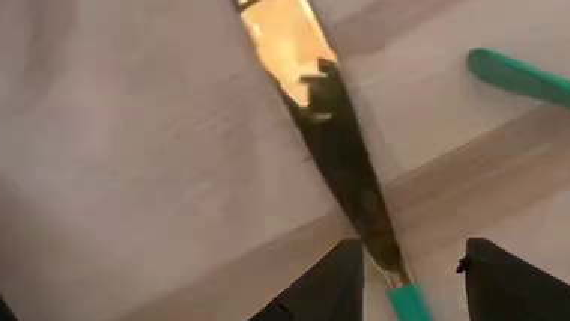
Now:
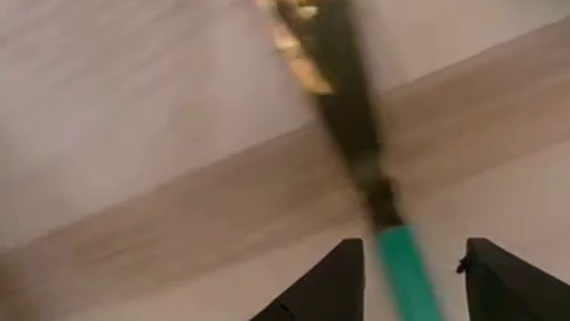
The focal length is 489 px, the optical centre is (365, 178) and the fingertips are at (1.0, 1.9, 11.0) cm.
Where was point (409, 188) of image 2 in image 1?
[412, 254]
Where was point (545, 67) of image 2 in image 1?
[505, 153]
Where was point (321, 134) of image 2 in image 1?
[340, 218]
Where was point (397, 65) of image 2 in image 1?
[395, 162]
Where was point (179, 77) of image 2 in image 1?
[231, 183]
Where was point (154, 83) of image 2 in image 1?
[211, 189]
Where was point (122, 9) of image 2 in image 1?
[188, 137]
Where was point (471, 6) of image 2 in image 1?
[445, 116]
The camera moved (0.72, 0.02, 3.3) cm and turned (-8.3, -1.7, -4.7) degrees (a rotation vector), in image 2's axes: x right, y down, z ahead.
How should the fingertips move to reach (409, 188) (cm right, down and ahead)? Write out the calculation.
Same point in image 1: (412, 254)
Lens distortion: small
Corrected for the turn = (412, 254) rotated by (8.3, 1.7, 4.7) degrees = (423, 187)
Disparity in x = 423 - 409 = 14 px
Pixels from centre = 423 - 365 = 58 px
Depth = (focal length × move right - pixels from centre × move ahead) / disparity = (489 × 0.72 - 58 × 3.3) / 14 = (352.08 - 191.4) / 14 = 160.68 / 14 = 11.5 cm
Right of the camera = (x - centre x) × depth / focal length = (409 - 365) × 11.5 / 489 = 1.0 cm
Down from the camera = (y - centre y) × depth / focal length = (188 - 178) × 11.5 / 489 = 0.2 cm
Offset = (right, down, depth) - fingertips = (1.0, 0.2, 11.5) - (1.0, 1.9, 11.0) = (0.0, -1.7, 0.5) cm
Between the fingers? maybe
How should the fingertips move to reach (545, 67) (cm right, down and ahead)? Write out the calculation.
Same point in image 1: (505, 153)
Lens distortion: small
Corrected for the turn = (505, 153) rotated by (8.3, 1.7, 4.7) degrees = (528, 93)
Disparity in y = 93 - 67 = 26 px
Pixels from centre = 93 - 178 = -85 px
Depth = (focal length × move down - pixels from centre × move ahead) / disparity = (489 × 0.02 - (-85) × 3.3) / 26 = (9.78 - (-280.5)) / 26 = 290.28 / 26 = 11.2 cm
Right of the camera = (x - centre x) × depth / focal length = (545 - 365) × 11.2 / 489 = 4.1 cm
Down from the camera = (y - centre y) × depth / focal length = (67 - 178) × 11.2 / 489 = -2.5 cm
Offset = (right, down, depth) - fingertips = (4.1, -2.5, 11.2) - (1.0, 1.9, 11.0) = (3.1, -4.4, 0.2) cm
Between the fingers? no
